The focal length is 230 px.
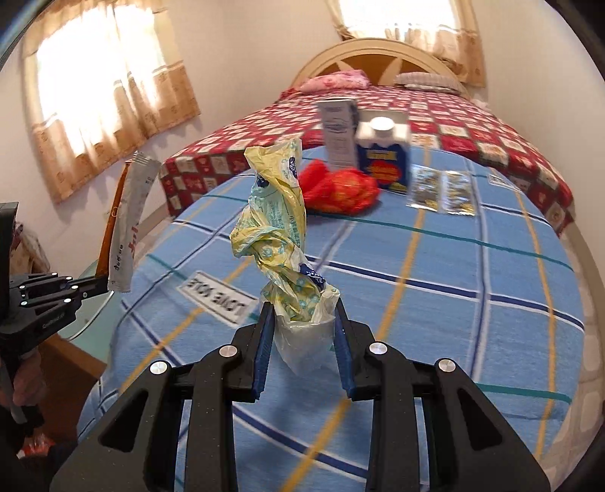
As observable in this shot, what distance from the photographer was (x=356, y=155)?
32.1cm

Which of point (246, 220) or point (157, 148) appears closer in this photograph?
point (246, 220)

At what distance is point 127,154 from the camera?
1.33 meters

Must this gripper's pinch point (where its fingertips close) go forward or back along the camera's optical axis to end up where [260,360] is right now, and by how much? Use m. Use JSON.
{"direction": "back", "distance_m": 0.053}

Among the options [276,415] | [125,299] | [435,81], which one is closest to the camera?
[276,415]

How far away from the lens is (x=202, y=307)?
21.2 cm

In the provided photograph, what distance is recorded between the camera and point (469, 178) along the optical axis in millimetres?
278

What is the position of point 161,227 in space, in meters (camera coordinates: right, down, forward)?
(-1.156, -0.172, 1.711)

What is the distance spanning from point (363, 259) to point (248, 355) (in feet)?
0.56

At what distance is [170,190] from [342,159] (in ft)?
3.44

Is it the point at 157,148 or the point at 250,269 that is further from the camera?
the point at 157,148

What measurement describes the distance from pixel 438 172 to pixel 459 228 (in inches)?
5.39

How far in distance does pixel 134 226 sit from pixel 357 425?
0.26 metres

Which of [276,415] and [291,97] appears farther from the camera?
[291,97]

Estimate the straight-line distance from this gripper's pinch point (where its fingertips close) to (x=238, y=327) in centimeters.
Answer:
8.9

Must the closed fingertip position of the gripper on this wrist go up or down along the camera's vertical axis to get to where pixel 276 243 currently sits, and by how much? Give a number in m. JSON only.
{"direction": "up", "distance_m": 0.039}

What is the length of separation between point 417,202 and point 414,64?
2327mm

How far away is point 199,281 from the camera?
0.24 meters

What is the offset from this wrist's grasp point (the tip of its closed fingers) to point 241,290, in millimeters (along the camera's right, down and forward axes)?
(-58, 5, 95)

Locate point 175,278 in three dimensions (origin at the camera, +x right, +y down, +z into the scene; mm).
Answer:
(-147, 36, 247)

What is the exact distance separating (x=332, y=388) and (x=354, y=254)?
0.435 ft

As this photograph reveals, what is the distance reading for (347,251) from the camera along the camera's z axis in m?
0.23

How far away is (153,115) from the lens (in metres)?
1.39

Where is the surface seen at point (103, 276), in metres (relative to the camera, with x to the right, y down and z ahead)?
(-0.205, 0.030, 0.180)

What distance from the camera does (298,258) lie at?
121mm

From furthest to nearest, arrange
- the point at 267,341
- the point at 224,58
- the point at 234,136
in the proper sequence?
1. the point at 224,58
2. the point at 234,136
3. the point at 267,341

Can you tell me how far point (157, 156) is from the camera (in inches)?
64.81
